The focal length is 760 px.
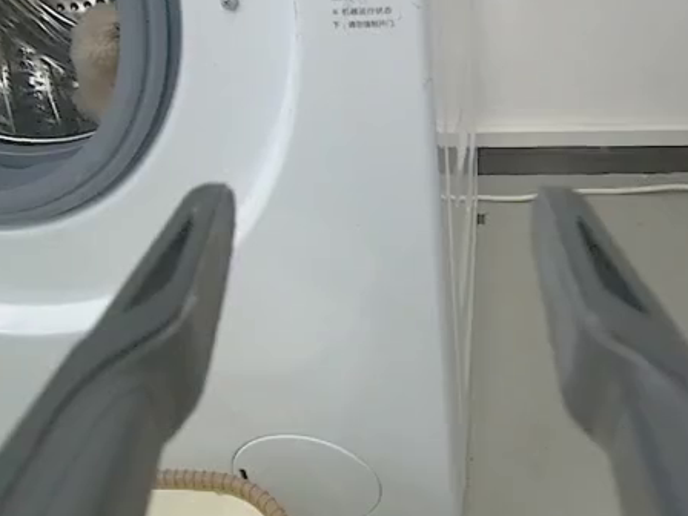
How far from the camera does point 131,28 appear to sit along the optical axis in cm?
38.5

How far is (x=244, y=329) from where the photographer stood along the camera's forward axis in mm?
491

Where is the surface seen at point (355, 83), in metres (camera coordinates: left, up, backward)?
(-0.005, 0.087, -0.364)

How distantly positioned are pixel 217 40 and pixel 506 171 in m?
0.683

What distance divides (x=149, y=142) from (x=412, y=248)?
6.56 inches

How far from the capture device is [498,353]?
0.780 m

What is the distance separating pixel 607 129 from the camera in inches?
36.82

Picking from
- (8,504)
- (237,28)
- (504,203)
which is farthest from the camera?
(504,203)

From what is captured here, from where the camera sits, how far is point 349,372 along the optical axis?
501mm

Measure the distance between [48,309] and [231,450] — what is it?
0.554ft

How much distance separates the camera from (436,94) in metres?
0.379

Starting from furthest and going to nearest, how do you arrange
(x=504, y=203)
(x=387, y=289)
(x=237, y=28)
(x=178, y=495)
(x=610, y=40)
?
(x=504, y=203), (x=610, y=40), (x=178, y=495), (x=387, y=289), (x=237, y=28)

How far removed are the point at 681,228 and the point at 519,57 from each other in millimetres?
281

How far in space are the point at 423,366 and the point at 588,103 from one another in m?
0.568

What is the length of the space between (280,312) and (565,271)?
1.272ft

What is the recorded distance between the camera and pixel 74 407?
0.250 feet

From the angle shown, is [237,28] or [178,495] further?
[178,495]

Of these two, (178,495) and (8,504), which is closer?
(8,504)

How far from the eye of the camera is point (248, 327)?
48.9 centimetres

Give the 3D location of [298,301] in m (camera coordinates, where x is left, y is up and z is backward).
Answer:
(0.028, -0.025, -0.468)

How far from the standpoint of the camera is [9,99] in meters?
0.704

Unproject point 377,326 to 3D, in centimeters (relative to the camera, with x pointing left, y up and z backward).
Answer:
(-2.0, -4.0, -46.9)

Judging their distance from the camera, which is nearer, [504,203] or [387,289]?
[387,289]
